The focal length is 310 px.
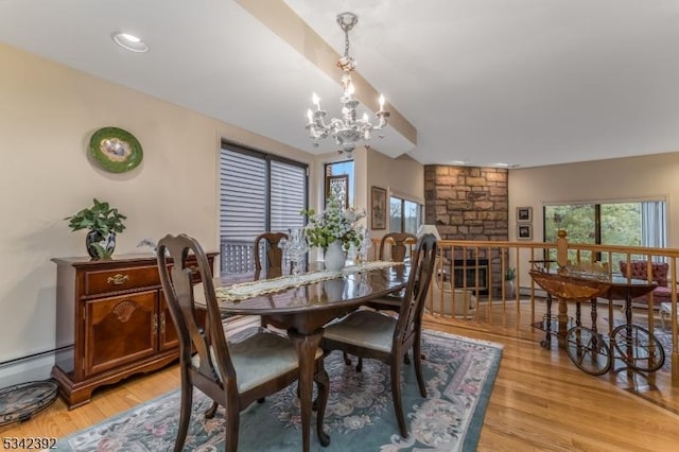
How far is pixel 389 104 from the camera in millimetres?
3426

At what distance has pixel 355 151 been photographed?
14.5 feet

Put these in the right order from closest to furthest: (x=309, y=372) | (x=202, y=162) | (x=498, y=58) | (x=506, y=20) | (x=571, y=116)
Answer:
1. (x=309, y=372)
2. (x=506, y=20)
3. (x=498, y=58)
4. (x=202, y=162)
5. (x=571, y=116)

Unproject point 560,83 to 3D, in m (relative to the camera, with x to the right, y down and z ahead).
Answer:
(2.14, -1.38, 2.96)

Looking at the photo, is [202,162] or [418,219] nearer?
[202,162]

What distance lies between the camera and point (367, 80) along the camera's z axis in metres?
2.86

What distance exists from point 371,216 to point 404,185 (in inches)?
57.1

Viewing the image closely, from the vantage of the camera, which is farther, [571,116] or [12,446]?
[571,116]

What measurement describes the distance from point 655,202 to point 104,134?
8.50 metres

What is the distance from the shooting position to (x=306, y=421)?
139 cm

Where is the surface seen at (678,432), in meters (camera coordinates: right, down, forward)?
(1.87, 1.14, 1.68)

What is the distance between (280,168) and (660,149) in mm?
6600

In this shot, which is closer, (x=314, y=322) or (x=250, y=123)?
(x=314, y=322)

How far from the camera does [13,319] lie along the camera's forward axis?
207cm

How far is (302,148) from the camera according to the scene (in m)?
4.39

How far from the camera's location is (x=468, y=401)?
1.94 meters

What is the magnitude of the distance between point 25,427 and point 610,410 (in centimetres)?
342

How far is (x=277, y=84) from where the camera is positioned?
253 cm

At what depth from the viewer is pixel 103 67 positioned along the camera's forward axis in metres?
2.28

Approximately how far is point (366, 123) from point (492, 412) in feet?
6.74

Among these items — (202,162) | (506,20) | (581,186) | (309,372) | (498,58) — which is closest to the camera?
(309,372)

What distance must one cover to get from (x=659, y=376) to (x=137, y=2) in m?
4.24

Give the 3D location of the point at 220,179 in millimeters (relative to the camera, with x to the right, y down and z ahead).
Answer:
(-1336, -517, 3422)
